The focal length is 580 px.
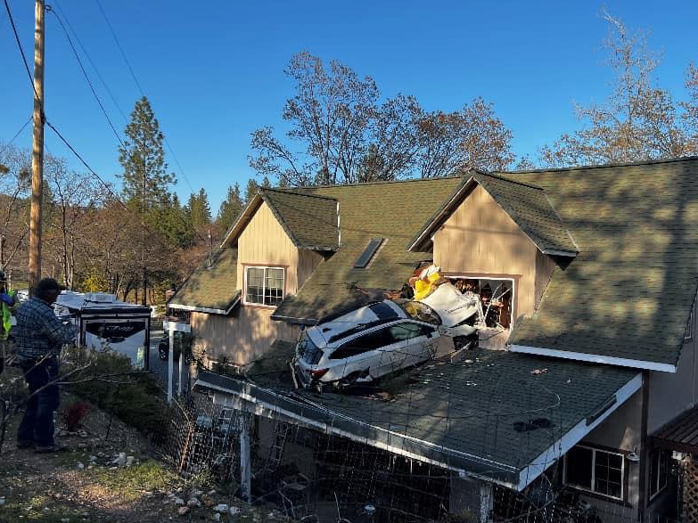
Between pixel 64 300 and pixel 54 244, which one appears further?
pixel 54 244

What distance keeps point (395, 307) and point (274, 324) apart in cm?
660

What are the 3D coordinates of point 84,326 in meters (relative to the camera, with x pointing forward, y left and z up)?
(19.82, 8.97, -2.22)

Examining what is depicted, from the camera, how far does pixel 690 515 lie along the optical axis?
33.9ft

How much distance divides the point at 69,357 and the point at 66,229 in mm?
27026

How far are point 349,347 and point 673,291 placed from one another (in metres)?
6.31

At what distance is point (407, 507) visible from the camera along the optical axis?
1116cm

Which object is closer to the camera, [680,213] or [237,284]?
[680,213]

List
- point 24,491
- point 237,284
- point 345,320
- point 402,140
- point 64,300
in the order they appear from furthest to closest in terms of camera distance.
point 402,140 → point 64,300 → point 237,284 → point 345,320 → point 24,491

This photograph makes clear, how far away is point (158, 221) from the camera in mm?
55219

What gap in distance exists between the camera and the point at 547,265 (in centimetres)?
1276

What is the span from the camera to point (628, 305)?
1110 centimetres

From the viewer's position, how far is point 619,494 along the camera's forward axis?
10.5m

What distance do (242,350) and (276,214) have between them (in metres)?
4.72

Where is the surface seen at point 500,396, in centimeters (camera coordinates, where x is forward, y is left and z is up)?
(991, -264, -236)

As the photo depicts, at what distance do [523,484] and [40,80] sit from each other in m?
14.5

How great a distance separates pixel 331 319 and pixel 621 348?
5899mm

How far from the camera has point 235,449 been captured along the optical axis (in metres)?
12.0

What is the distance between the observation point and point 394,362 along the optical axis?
459 inches

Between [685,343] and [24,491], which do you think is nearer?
[24,491]

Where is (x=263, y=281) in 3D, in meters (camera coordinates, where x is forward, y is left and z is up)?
(18.65, 2.74, -0.67)

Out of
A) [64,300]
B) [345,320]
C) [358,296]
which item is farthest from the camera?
[64,300]

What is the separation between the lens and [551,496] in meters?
9.84
